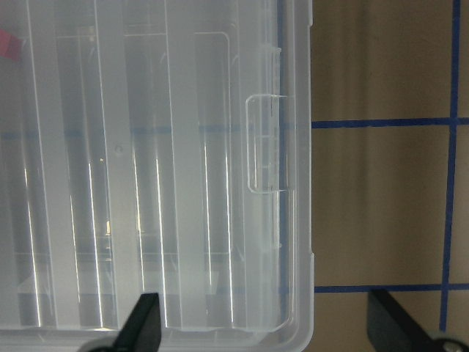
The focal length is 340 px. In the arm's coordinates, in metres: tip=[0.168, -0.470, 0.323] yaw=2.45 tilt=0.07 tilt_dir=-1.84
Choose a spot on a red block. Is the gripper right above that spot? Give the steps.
Red block: at (10, 44)
Where the gripper would land: (251, 204)
Offset right in the image ~ -0.226 m
Offset up in the image ~ 0.179 m
Image right, in the arm's axes = (cos(yaw), sin(yaw)) = (cos(2.45), sin(2.45)) = (-0.770, 0.638)
Image up, in the arm's axes = (-sin(yaw), cos(yaw)) = (-0.638, -0.770)
Move = offset right * image right + offset up * image up = -0.226 * (-0.770, 0.638) + 0.179 * (-0.638, -0.770) = (0.060, -0.282) m
Goal = tip + move = (0.168, -0.470) + (0.060, -0.282) = (0.228, -0.752) m
Length of the move = sqrt(0.060**2 + (-0.282)**2) = 0.288 m
Lined up (within 0.02 m)? 0.288 >= 0.02, so no
